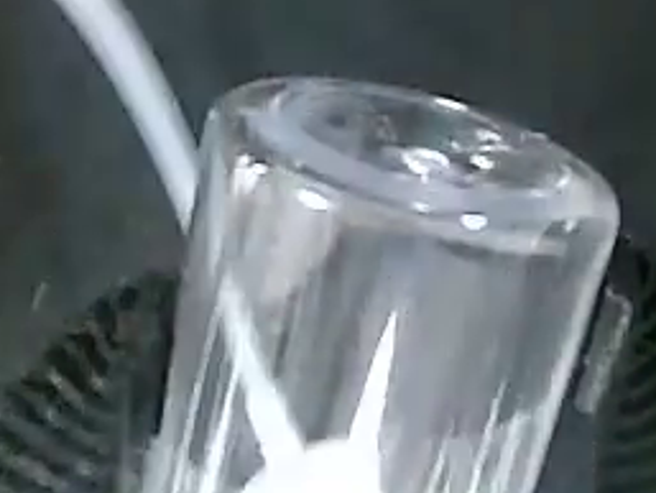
Question: How far is the point at <162, 185> from where the picture was taken? Use a full sentence.
Answer: In camera coordinates, the point at <162, 185> has a depth of 18.5 centimetres.

Question: How much distance separates the camera from the point at <624, 106>? Use a full sentence.
Answer: From the lens, the point at <624, 106> is about 15.9 centimetres away.

Question: What's the 3D distance the point at <162, 185> to the point at <297, 42>? Use a full sentence.
Answer: The direct distance between the point at <162, 185> and the point at <297, 42> works out to 3.4 centimetres.

Question: Does the point at <297, 42> fall at a range of less than 29 centimetres from the camera? (yes/no)
Answer: Yes

Question: From this vantage point, how far off is the point at <144, 49>? Use a full sentence.
Answer: The point at <144, 49> appears at a camera distance of 17.7 centimetres.

Question: Estimate depth: the point at <348, 21>. Use a full sentence.
Answer: The point at <348, 21> appears at a camera distance of 16.7 centimetres.

Question: What's the z-distance of the point at <647, 243> from the camera? Use a full sentence.
Answer: The point at <647, 243> is at a depth of 16.5 centimetres.

Question: Estimate the camera's range to the point at <238, 52>. Use a full sentence.
Answer: Judging by eye, the point at <238, 52> is 17.3 centimetres from the camera.

